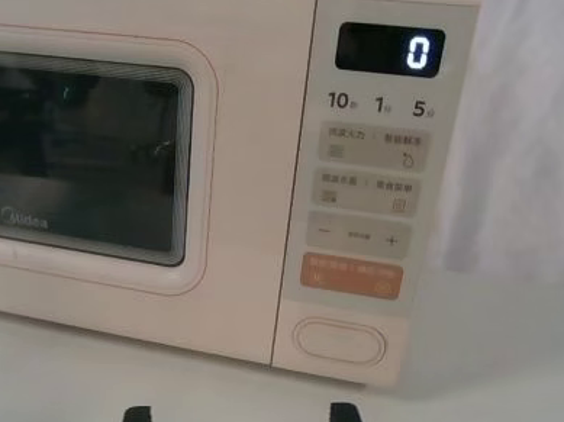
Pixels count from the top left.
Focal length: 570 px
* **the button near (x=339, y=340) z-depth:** 35.9 centimetres
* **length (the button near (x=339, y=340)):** 5.7 centimetres
